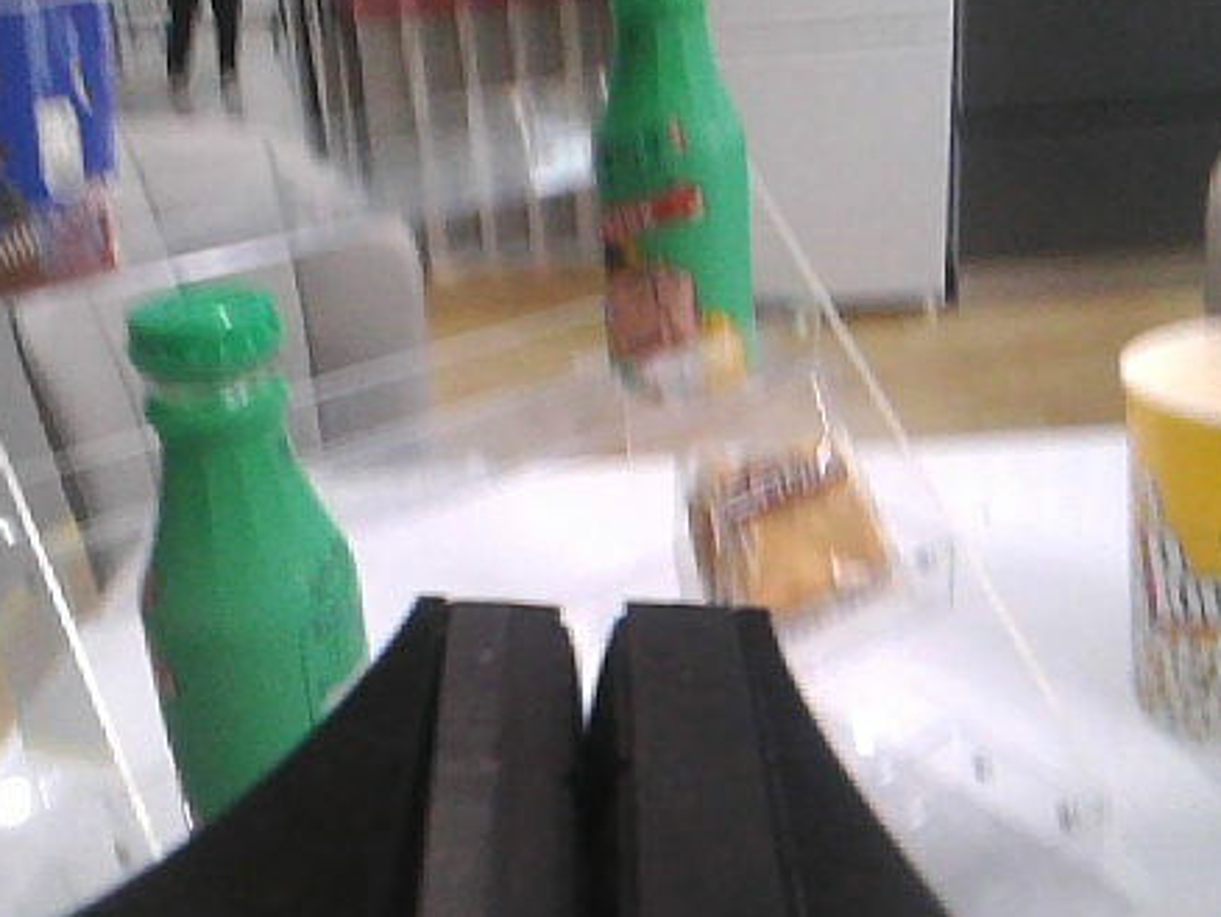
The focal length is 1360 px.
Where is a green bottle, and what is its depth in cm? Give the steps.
Location: (252, 592)
Opposite edges: (153, 564), (335, 524)
Span in pixels = sqrt((335 - 153)^2 + (564 - 524)^2) = 186 px
Actual span: about 5.4 cm
Distance = focal length * actual span / span in pixels = 1360 * 5.4 / 186 = 39.5 cm
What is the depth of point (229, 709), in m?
0.411
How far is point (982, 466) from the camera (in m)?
0.933
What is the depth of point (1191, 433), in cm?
57.8
